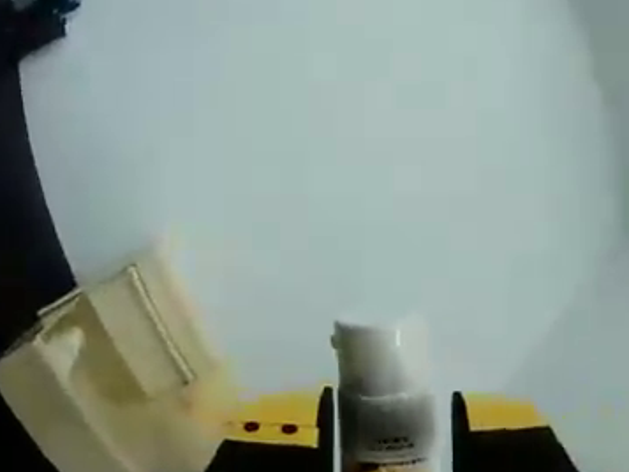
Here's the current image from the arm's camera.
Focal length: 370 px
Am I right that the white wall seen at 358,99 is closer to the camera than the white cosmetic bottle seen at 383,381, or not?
no
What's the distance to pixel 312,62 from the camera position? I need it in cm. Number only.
60.8
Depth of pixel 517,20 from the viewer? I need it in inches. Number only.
33.3
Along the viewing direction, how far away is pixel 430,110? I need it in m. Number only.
0.717
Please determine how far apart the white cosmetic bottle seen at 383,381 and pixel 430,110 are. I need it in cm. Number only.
71.8
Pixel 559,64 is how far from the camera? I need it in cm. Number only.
94.4
